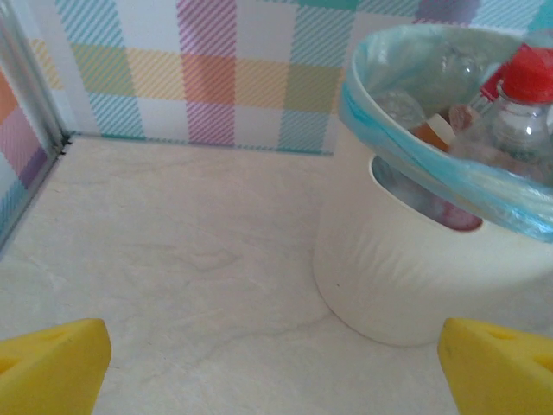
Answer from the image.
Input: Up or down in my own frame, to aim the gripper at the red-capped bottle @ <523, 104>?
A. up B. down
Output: A. up
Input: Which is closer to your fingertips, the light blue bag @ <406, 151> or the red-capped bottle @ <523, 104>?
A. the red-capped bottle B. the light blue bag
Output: B. the light blue bag
